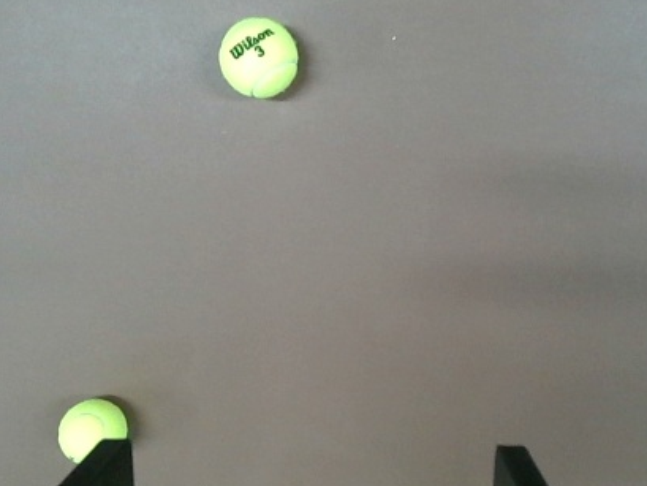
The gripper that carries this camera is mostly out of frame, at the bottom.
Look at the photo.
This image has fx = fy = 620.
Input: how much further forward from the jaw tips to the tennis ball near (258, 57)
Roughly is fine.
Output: 37 centimeters
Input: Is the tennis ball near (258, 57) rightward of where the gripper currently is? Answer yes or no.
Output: No
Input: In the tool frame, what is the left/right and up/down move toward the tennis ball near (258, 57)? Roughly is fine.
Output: Left by 7 centimeters, up by 19 centimeters
